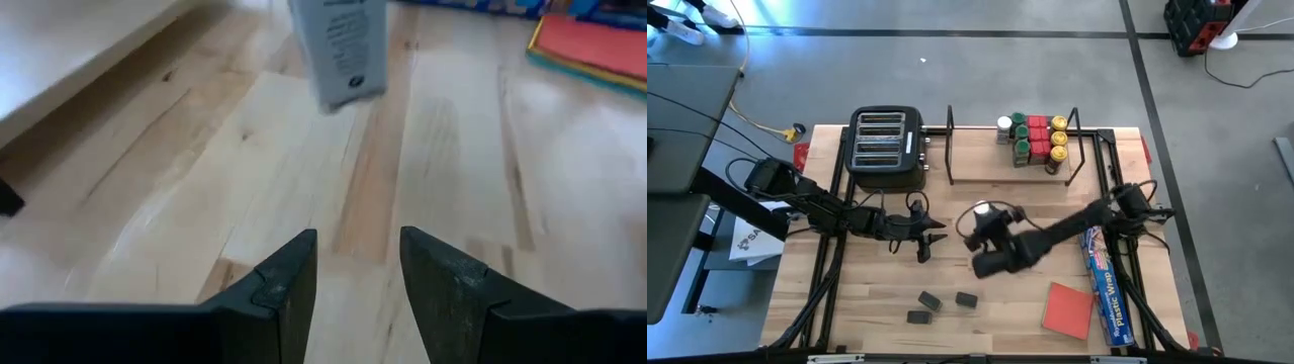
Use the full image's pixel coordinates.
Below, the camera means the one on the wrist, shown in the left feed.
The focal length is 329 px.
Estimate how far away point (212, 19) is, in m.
0.36
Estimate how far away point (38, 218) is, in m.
0.18
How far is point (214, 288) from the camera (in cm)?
16.5
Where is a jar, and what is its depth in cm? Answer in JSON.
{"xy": [339, 46], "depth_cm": 15.9}
